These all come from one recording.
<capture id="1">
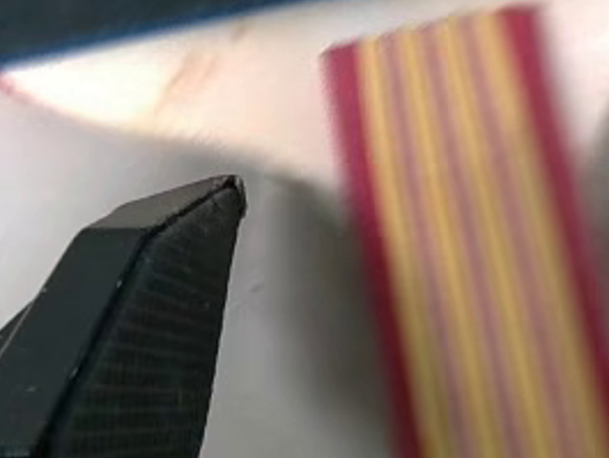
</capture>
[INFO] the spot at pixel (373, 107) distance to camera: 0.107 m.
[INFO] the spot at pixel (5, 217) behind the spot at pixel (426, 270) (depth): 0.023 m.
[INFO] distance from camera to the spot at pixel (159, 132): 0.114 m.
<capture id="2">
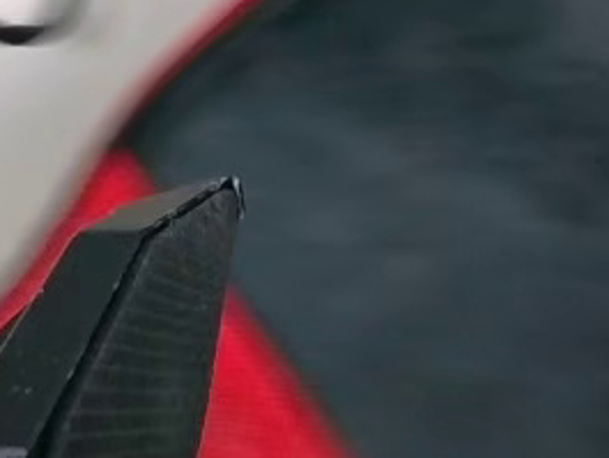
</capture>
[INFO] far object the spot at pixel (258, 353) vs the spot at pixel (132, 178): The spot at pixel (132, 178).
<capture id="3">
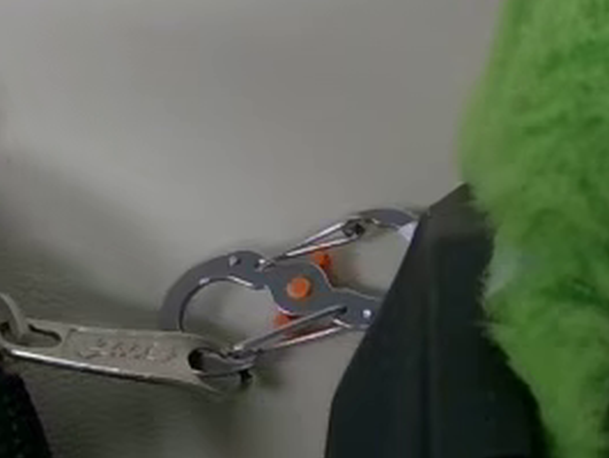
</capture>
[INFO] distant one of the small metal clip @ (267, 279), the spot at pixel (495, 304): The small metal clip @ (267, 279).
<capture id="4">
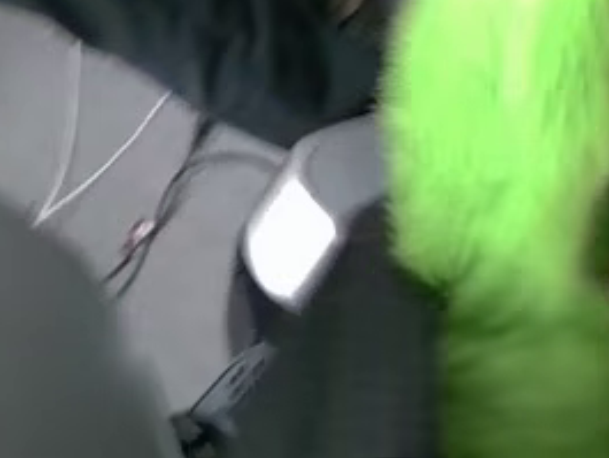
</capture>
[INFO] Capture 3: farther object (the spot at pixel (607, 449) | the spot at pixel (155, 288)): The spot at pixel (155, 288).
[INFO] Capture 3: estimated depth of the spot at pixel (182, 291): 0.120 m.
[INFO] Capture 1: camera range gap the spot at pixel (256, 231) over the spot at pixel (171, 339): 0.030 m.
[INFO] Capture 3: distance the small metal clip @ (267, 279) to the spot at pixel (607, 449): 0.063 m.
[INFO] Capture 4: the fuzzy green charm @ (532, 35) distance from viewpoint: 0.073 m.
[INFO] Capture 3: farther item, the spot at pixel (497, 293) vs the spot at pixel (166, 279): The spot at pixel (166, 279).
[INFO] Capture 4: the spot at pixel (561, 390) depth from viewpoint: 0.075 m.
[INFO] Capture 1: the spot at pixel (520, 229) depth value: 0.099 m.
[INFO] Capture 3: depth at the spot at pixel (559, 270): 0.063 m.
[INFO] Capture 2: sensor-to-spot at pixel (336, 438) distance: 0.179 m.
